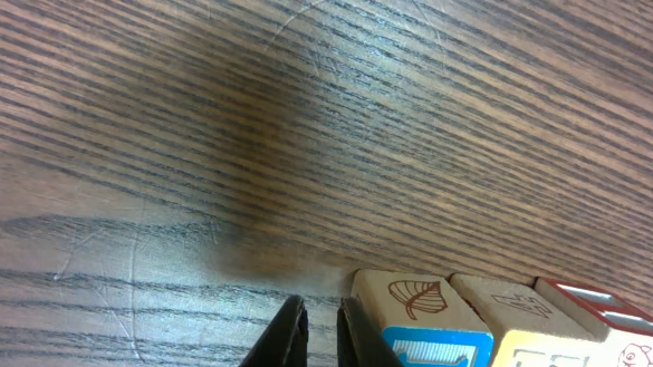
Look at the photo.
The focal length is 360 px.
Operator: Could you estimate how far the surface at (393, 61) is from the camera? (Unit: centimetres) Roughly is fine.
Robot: 10 centimetres
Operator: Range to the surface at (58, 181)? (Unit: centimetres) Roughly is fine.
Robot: 10 centimetres
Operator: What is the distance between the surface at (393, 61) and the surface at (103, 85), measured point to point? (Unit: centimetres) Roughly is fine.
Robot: 8 centimetres
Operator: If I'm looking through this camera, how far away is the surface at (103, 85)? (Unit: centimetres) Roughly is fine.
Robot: 9 centimetres
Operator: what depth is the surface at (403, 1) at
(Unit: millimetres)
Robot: 98 millimetres
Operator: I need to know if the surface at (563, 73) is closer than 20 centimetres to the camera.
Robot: Yep
